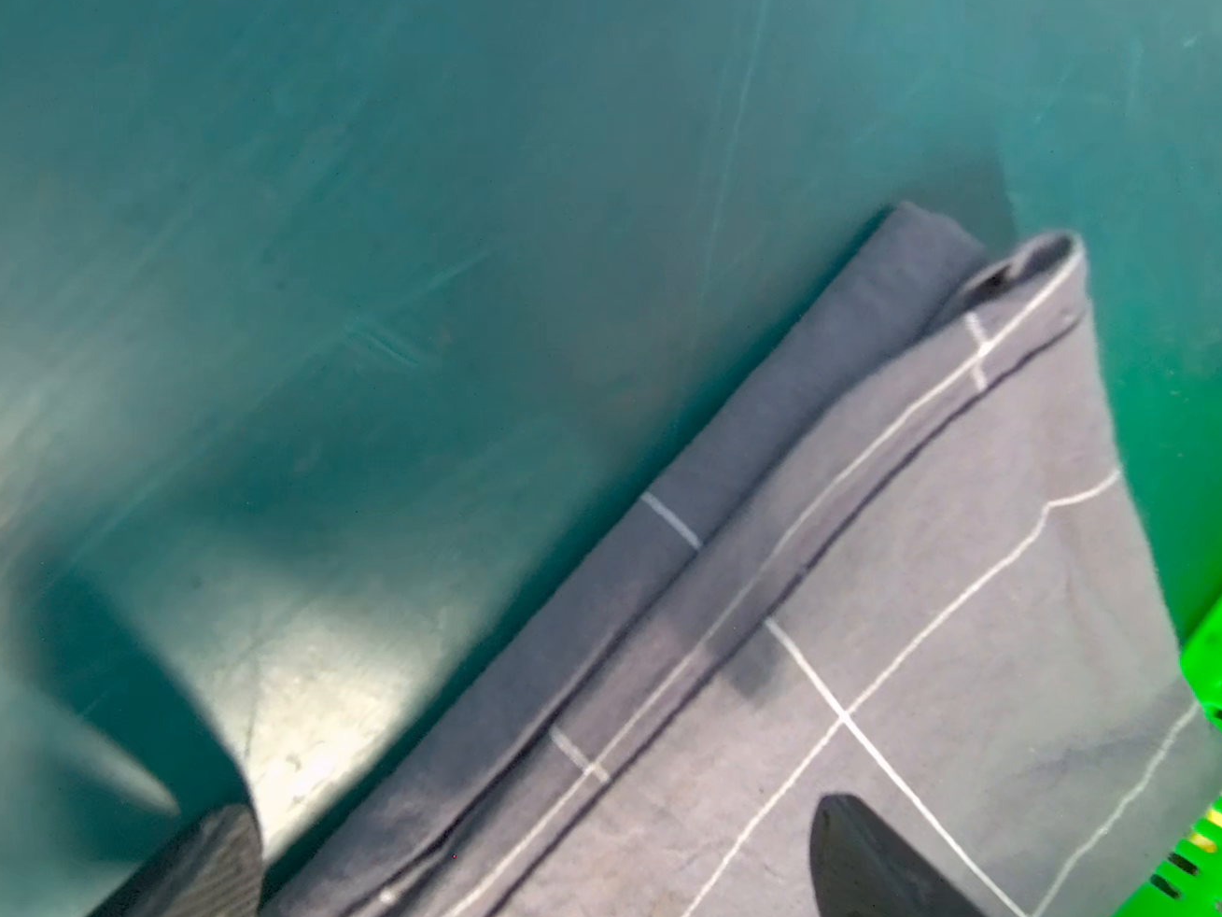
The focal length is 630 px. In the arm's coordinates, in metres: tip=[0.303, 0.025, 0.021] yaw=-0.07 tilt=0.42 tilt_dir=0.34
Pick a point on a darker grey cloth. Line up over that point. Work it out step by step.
Darker grey cloth: at (905, 640)
Spot straight below the gripper: (529, 750)
Error right in the image: about 0.078 m
Error up in the image: about 0.000 m
Image right, in the arm's axes = (cos(yaw), sin(yaw)) = (cos(-0.07), sin(-0.07)) = (0.998, -0.070)
Image up, in the arm's axes = (-sin(yaw), cos(yaw)) = (0.070, 0.998)
Move = error right * image right + error up * image up = 0.078 * (0.998, -0.070) + 0.000 * (0.070, 0.998) = (0.078, -0.005) m
New position = tip + move = (0.303, 0.025) + (0.078, -0.005) = (0.381, 0.020) m
Length of the move = sqrt(0.078^2 + (-0.005)^2) = 0.078 m
Lined up to begin with (within 0.02 m)? 0.078 >= 0.02, so no
